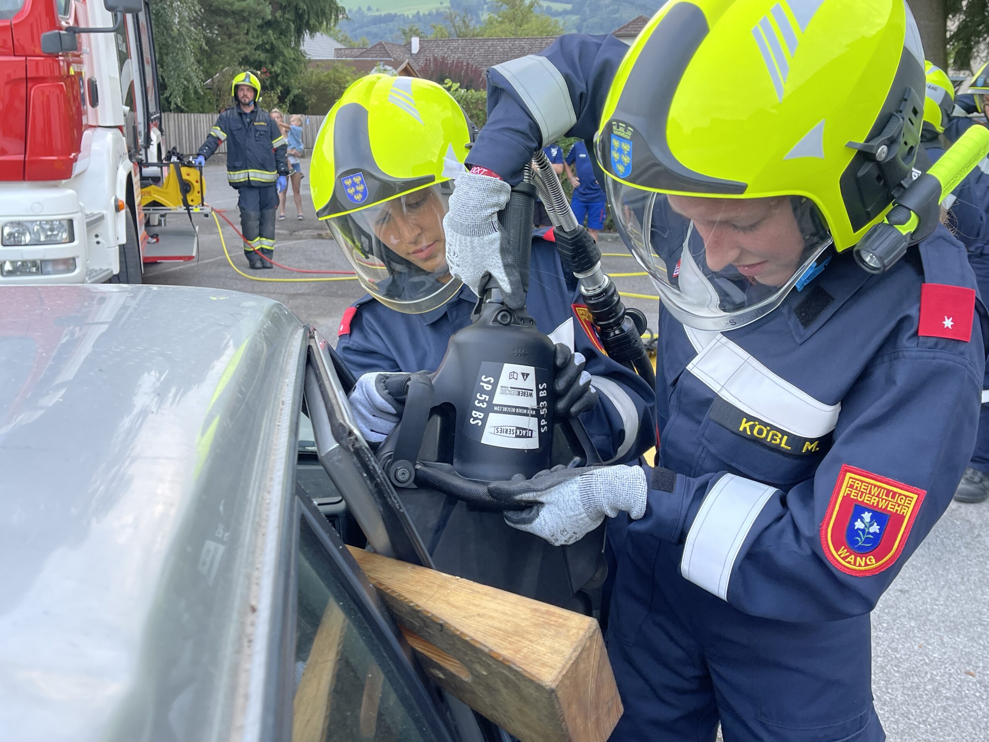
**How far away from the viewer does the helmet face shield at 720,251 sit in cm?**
115

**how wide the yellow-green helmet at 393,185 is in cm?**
21

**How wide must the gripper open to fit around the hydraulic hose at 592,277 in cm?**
4

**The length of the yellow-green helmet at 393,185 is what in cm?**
33

